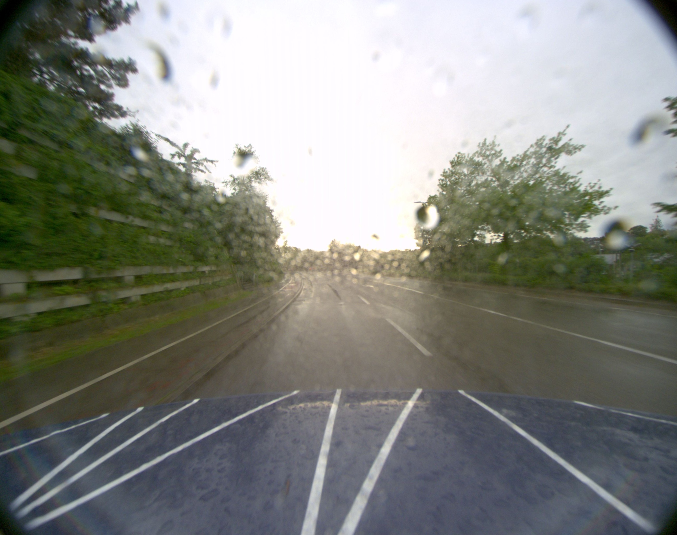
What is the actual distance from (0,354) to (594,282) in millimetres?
17003

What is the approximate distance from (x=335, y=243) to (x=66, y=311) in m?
65.4

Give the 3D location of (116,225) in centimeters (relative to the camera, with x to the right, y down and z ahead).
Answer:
(-683, -138, 725)

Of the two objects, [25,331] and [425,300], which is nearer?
[25,331]

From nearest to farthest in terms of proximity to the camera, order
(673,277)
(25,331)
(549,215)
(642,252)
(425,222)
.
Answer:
(25,331)
(673,277)
(549,215)
(425,222)
(642,252)

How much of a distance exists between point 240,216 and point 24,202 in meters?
18.3

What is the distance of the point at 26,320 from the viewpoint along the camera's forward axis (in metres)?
4.39

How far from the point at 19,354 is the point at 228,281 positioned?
33.5 feet

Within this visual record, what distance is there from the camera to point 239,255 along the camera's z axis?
27398 mm

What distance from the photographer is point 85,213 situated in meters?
6.30

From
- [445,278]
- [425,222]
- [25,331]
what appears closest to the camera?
[25,331]

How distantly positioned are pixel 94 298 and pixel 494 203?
16276mm

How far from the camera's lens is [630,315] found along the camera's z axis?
20.3ft

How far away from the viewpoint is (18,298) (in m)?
4.39

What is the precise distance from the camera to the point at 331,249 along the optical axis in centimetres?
6805

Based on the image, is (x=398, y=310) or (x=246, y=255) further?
(x=246, y=255)

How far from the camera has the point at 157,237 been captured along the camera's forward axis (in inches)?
340

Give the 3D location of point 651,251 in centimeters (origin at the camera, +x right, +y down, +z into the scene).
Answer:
(5344, -322, 4081)

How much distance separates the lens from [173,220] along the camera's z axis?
9947 millimetres

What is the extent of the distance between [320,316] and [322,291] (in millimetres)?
8421

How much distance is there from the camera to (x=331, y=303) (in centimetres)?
1123

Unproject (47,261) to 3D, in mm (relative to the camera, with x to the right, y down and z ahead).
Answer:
(-5989, -175, 4870)

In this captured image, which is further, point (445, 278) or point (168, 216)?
point (445, 278)
